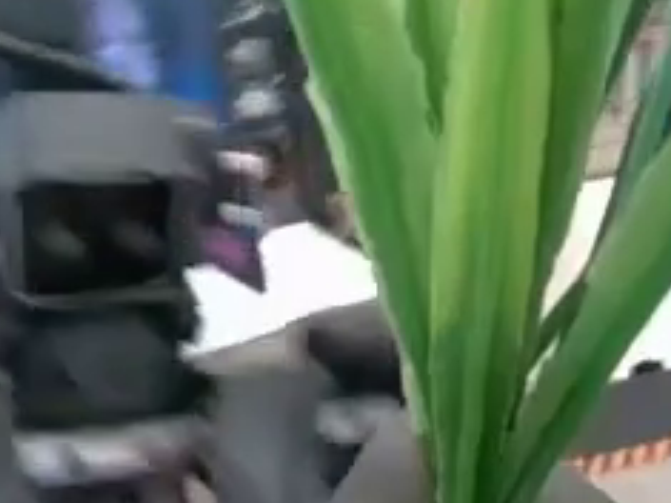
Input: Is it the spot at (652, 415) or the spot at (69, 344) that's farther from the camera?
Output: The spot at (652, 415).
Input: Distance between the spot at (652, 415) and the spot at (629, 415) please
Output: About 2.6 inches.
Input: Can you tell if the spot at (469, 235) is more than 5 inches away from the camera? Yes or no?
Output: No.
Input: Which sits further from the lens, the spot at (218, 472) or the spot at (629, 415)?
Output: The spot at (629, 415).
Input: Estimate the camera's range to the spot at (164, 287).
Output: About 9.6 inches.
